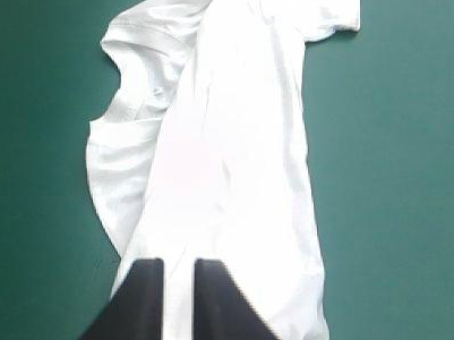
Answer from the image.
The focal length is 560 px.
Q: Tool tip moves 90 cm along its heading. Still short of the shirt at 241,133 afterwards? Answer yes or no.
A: no
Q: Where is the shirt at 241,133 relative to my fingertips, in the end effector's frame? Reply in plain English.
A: The hand-frame displacement from the fingertips to the shirt at 241,133 is 2.4 in to the right, 3.6 in down and 14.9 in forward.
